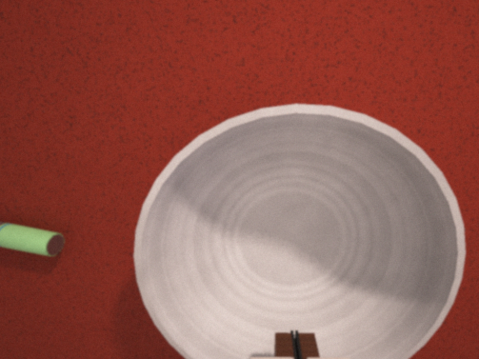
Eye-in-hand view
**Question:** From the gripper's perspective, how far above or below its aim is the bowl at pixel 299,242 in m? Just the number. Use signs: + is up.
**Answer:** 0.033

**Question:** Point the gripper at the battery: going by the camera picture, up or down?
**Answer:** up

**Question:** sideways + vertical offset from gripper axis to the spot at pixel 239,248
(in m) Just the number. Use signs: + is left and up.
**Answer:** 0.029, 0.028

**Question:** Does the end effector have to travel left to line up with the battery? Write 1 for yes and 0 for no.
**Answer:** 1

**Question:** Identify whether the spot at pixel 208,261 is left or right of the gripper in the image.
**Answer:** left

